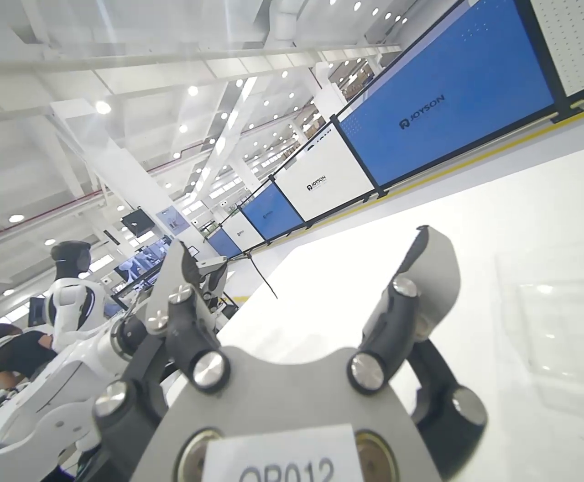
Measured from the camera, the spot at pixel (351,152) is 2.41 m away.
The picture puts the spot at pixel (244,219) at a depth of 4.19 m.
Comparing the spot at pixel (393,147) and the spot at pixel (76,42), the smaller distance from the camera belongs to the spot at pixel (393,147).
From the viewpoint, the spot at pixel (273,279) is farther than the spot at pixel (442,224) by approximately 0.32 m.
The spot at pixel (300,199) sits 3.21 m from the camera.
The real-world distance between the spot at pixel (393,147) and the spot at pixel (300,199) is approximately 1.48 m.
